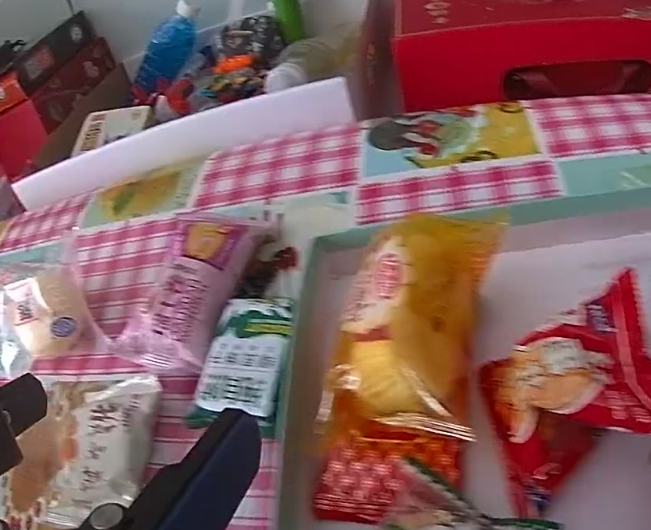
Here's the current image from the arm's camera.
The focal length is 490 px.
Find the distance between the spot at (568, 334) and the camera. The spot at (568, 334) has a depth from the camera of 148 millimetres.
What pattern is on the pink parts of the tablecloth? The pink parts have a pink and white checked pattern.
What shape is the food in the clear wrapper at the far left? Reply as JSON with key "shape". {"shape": "round"}
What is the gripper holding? Nothing that can be seen
